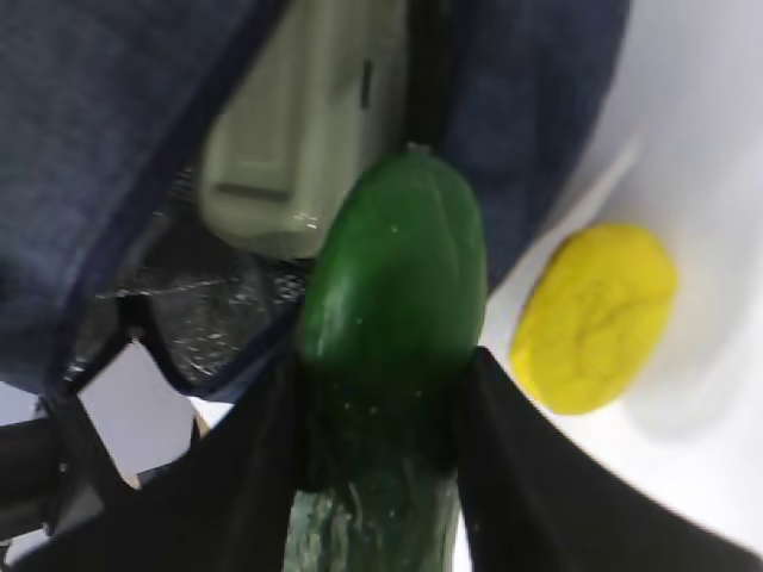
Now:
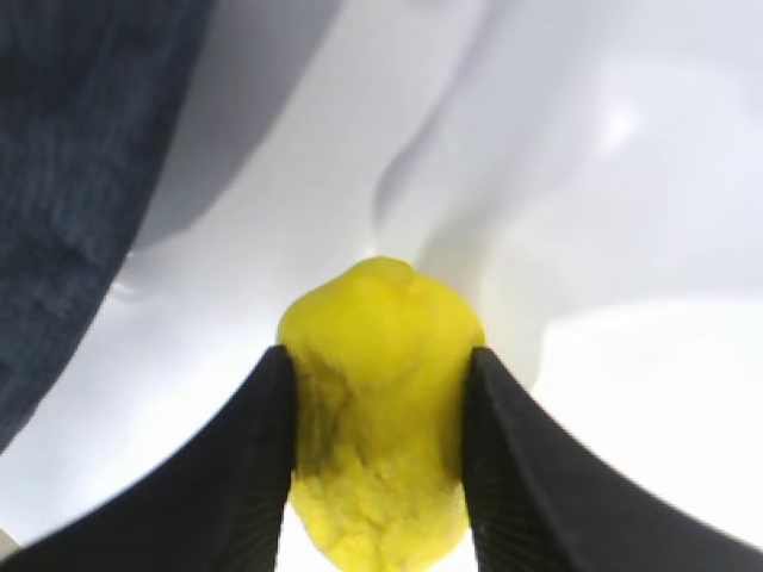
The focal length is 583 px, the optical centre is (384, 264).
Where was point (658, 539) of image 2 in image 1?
on the gripper
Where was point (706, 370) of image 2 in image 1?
out of view
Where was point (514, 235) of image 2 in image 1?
[734, 282]
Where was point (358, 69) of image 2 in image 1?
[623, 164]
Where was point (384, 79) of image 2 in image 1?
[642, 171]
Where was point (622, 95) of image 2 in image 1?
out of view
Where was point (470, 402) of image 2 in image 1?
on the gripper
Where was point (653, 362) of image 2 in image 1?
out of view
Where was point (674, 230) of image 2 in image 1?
out of view
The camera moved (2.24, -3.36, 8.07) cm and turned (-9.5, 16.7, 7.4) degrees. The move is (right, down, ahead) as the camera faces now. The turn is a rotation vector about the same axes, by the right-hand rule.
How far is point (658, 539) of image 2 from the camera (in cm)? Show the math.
In image 1: it moves with the camera, so can't triangulate
Estimated depth ≈ 6.0 cm
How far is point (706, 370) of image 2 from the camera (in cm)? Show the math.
In image 1: out of view, so can't triangulate
Estimated depth ≈ 13.5 cm
